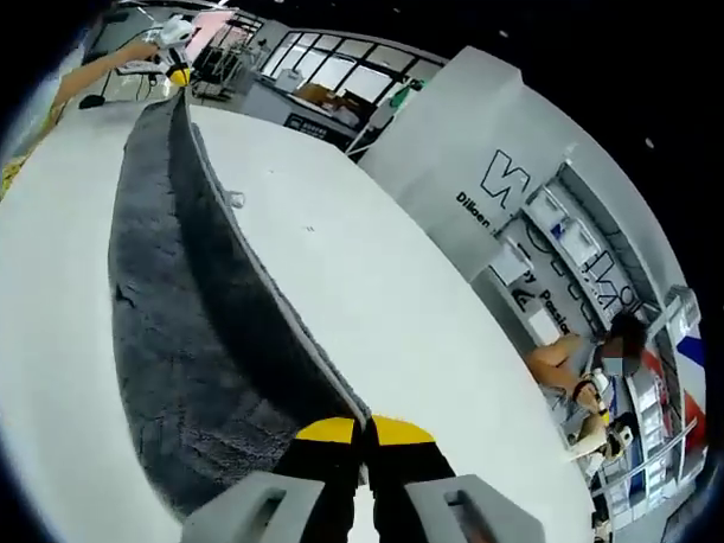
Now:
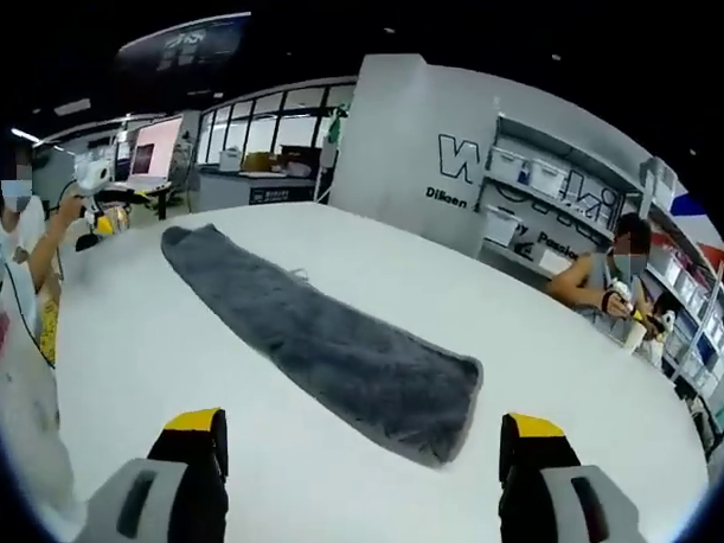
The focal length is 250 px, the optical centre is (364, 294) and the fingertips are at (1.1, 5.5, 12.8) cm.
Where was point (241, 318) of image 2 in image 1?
[123, 218]
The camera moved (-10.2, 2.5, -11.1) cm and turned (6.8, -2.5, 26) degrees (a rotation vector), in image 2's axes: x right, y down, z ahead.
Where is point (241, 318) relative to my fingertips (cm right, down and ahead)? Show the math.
In image 1: (123, 218)
Lens distortion: too large to triangulate
Depth by eye ≈ 31.7 cm
Right of the camera ≈ -17.2 cm
Down from the camera ≈ 3.3 cm
Offset = (right, down, depth) - fingertips = (-17.2, 3.3, 31.7) - (1.1, 5.5, 12.8) = (-18.3, -2.2, 18.9) cm
Between the fingers? no
